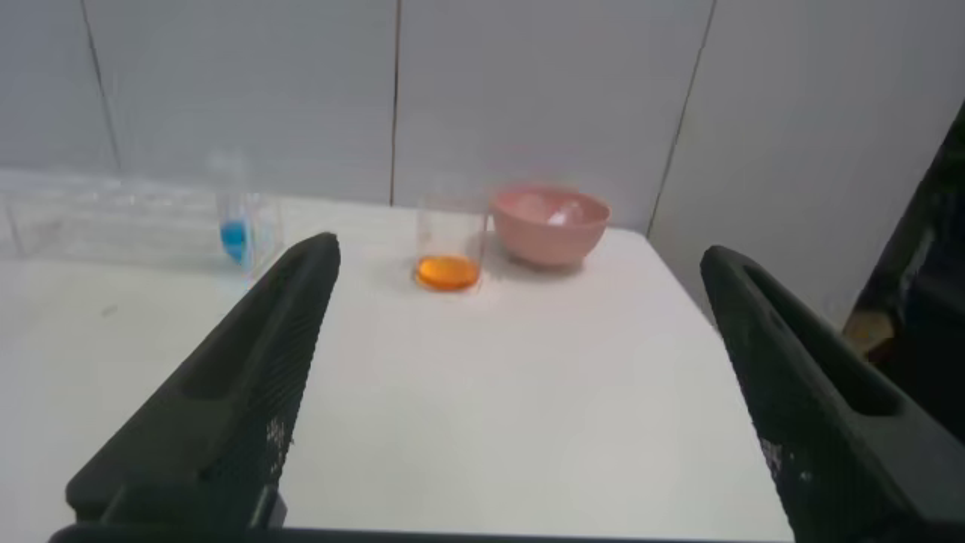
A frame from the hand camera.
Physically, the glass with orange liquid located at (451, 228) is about 10.1 cm in length.
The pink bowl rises 7.4 cm from the work surface.
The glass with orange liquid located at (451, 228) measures 7.0 cm across.
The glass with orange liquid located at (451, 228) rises 8.6 cm from the work surface.
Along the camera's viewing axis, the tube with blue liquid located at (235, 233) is 49.5 cm out.
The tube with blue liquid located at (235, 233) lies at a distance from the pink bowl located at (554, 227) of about 33.1 cm.
